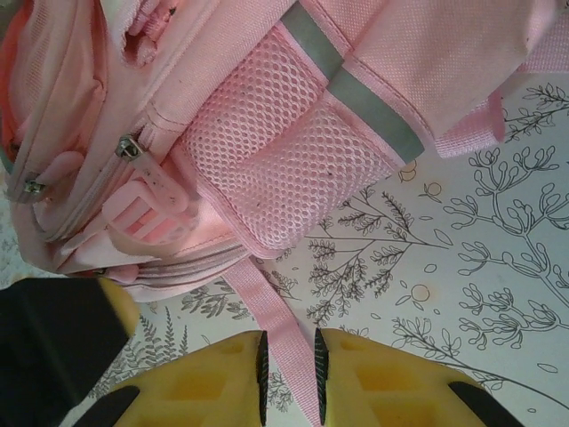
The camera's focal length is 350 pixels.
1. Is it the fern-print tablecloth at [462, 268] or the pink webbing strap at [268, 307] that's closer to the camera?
The fern-print tablecloth.
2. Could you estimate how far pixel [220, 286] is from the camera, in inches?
Approx. 10.1 inches.
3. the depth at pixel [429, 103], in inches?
Approx. 4.6 inches.
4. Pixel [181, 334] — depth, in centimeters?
Approx. 27.3 centimeters.
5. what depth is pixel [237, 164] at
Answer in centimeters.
Approx. 14.6 centimeters.
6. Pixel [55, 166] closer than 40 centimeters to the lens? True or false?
True.
